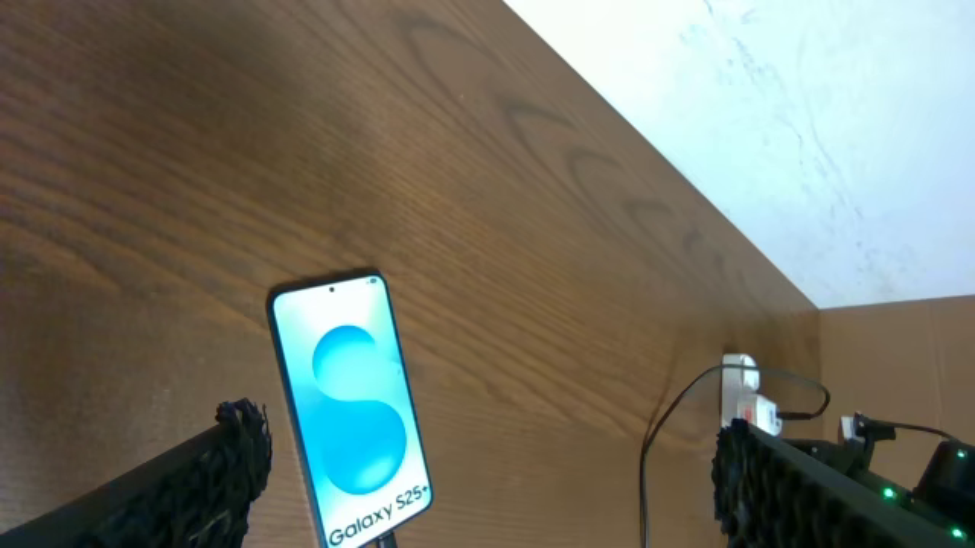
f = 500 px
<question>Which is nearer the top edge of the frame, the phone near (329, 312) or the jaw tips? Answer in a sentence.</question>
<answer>The phone near (329, 312) is nearer the top of the frame than the jaw tips.</answer>
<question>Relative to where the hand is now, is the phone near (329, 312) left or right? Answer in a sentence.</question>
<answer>The side of the gripper that the phone near (329, 312) is on is the left.</answer>
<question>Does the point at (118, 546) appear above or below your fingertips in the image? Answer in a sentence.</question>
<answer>In the image, the point at (118, 546) is below the fingertips.</answer>
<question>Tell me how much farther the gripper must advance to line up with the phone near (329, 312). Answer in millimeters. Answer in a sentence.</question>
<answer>The fingertips would come level with the phone near (329, 312) after a forward move of 183 mm.</answer>
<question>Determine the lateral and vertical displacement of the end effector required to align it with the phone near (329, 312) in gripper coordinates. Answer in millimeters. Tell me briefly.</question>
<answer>Move 96 mm to the left and 78 mm down.</answer>
